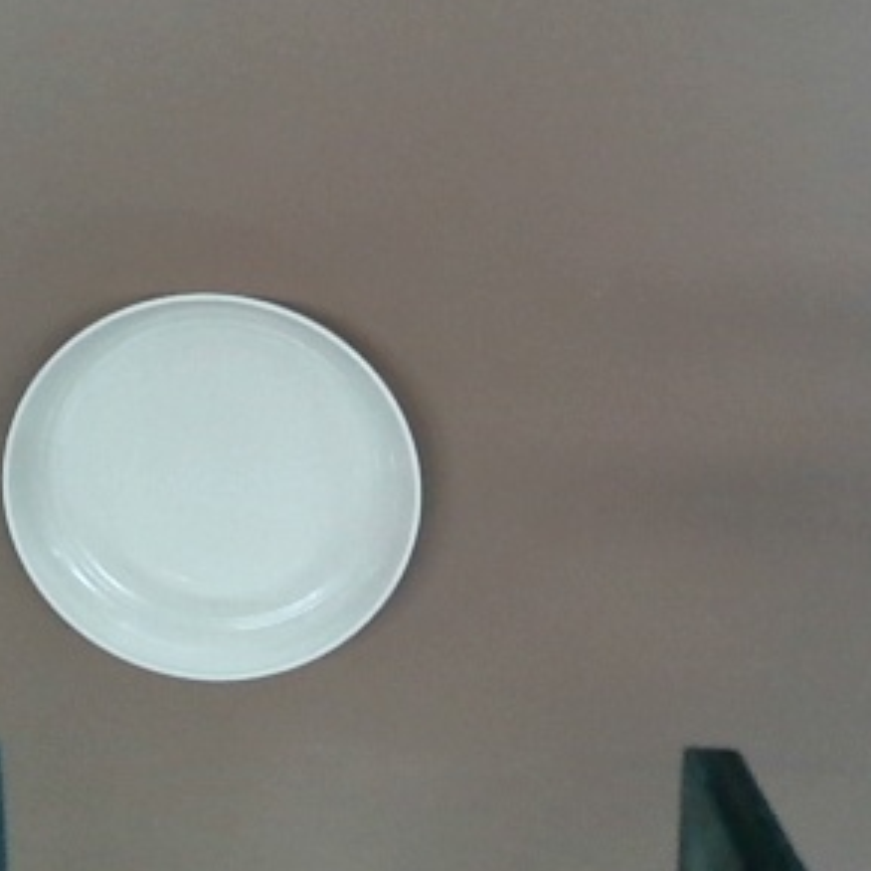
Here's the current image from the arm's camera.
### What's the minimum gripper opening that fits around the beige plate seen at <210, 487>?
It measures about 19.9 centimeters.

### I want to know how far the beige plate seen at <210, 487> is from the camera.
Close to 57.1 centimeters.

